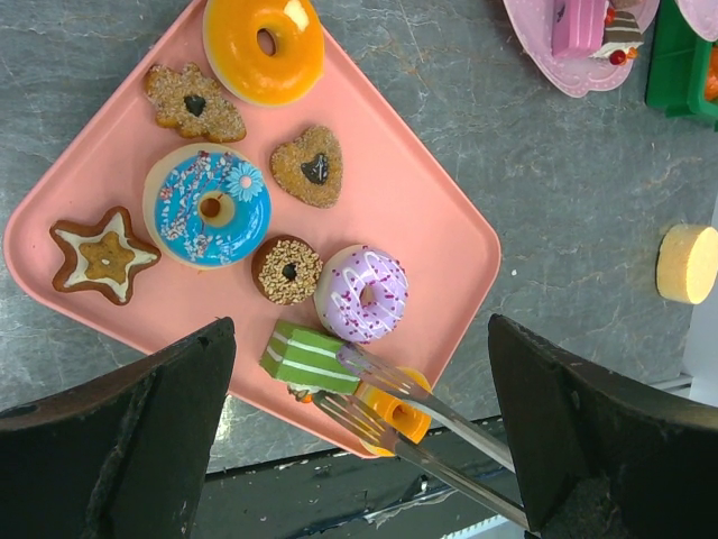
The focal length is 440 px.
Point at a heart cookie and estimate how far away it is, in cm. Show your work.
Pixel: (305, 165)
Edges: (295, 140), (332, 204)
Apparent span = √((332 - 295)² + (204 - 140)²) = 74 px
Physical span ≈ 4.8 cm
Depth = focal length × physical span / apparent span = 440 × 4.8 / 74 = 28.5 cm
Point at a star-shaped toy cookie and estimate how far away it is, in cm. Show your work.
Pixel: (106, 255)
Edges: (103, 215), (109, 300)
Apparent span = √((109 - 103)² + (300 - 215)²) = 85 px
Physical span ≈ 4.5 cm
Depth = focal length × physical span / apparent span = 440 × 4.5 / 85 = 23.3 cm
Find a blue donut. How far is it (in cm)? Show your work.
Pixel: (191, 233)
Edges: (154, 207), (270, 212)
Apparent span = √((270 - 154)² + (212 - 207)²) = 116 px
Physical span ≈ 6.1 cm
Depth = focal length × physical span / apparent span = 440 × 6.1 / 116 = 23.1 cm
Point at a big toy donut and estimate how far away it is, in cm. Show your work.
Pixel: (360, 297)
Edges: (347, 339), (376, 249)
Apparent span = √((376 - 347)² + (339 - 249)²) = 95 px
Physical span ≈ 6.4 cm
Depth = focal length × physical span / apparent span = 440 × 6.4 / 95 = 29.6 cm
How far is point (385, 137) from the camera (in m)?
0.32
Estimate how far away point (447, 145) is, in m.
0.36
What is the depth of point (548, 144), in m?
0.43
